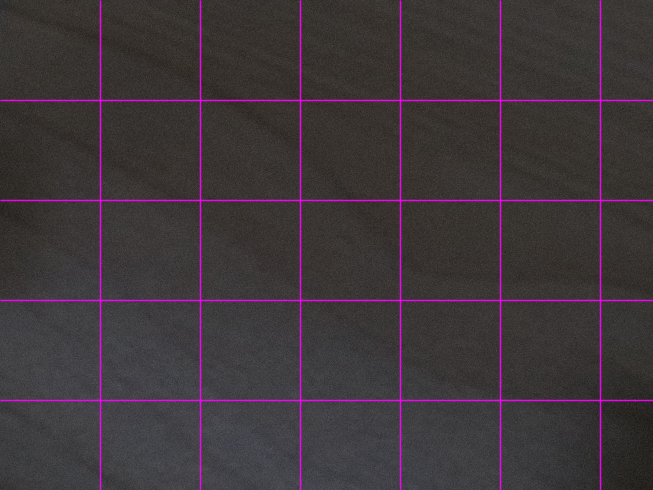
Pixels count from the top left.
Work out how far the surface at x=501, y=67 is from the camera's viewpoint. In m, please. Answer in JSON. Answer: {"estimate_m": 0.125}
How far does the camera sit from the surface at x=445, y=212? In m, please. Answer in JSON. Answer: {"estimate_m": 0.115}
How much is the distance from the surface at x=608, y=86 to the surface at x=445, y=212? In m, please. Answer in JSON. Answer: {"estimate_m": 0.027}
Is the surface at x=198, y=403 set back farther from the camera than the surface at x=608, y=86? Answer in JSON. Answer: {"estimate": false}
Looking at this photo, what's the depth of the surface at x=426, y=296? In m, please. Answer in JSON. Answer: {"estimate_m": 0.110}
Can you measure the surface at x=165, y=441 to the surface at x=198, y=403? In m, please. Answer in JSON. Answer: {"estimate_m": 0.005}
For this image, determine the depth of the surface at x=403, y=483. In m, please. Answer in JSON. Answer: {"estimate_m": 0.101}
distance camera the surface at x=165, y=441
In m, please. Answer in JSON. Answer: {"estimate_m": 0.099}
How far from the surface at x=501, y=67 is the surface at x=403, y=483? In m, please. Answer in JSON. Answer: {"estimate_m": 0.051}
